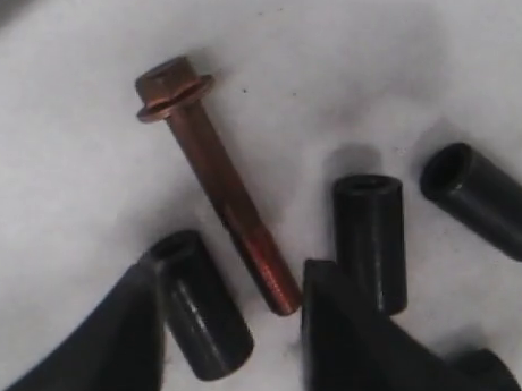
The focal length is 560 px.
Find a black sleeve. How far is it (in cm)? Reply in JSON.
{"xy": [200, 315], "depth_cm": 13.6}
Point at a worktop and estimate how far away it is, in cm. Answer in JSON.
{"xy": [11, 238], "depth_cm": 13.7}
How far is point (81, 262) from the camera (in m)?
0.142
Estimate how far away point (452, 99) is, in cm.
15.2
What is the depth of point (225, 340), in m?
0.139
